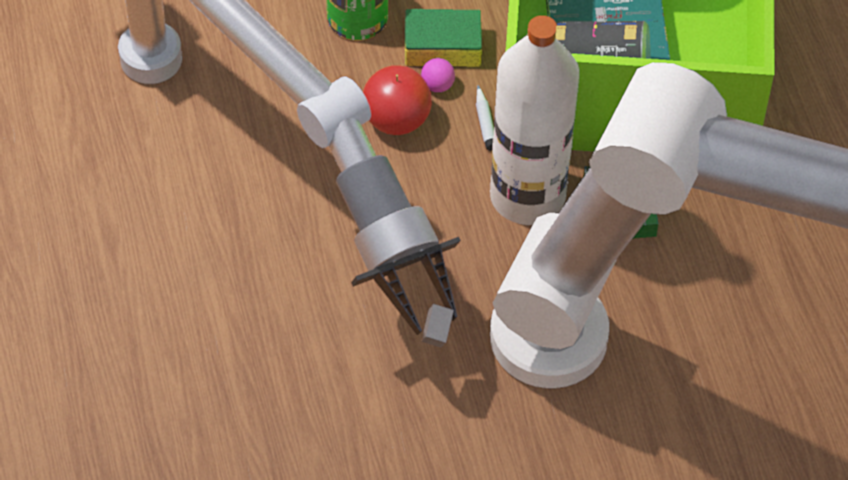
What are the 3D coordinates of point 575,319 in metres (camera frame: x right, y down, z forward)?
(0.160, 0.084, 2.683)

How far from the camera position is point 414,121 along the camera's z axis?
294.8 cm

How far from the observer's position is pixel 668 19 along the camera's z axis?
3.088m

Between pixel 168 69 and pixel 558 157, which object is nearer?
pixel 558 157

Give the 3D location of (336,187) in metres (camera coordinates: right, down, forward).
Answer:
(-0.102, -0.061, 2.948)

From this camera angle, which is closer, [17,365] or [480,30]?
[17,365]

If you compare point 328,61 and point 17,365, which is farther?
point 328,61

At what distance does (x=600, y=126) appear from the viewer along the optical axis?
294.0 cm

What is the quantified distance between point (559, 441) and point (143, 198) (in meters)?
0.568

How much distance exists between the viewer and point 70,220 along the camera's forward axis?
9.569ft

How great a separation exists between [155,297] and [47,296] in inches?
4.78

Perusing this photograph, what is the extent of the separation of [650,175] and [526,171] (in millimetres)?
434

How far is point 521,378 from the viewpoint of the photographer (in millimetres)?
2799

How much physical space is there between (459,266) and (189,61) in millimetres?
433

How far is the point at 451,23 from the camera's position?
119.49 inches

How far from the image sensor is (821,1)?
3.111m

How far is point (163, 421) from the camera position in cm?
277.3
